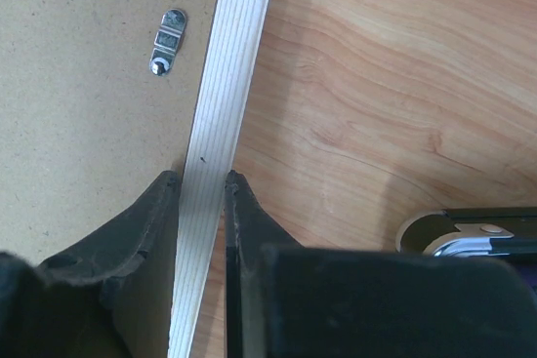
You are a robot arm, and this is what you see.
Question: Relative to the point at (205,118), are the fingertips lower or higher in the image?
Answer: lower

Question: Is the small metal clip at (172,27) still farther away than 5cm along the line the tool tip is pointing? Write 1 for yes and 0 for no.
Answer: 0

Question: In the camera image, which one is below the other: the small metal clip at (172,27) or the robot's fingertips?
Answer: the robot's fingertips

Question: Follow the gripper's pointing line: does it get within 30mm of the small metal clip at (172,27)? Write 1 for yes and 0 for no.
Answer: 0

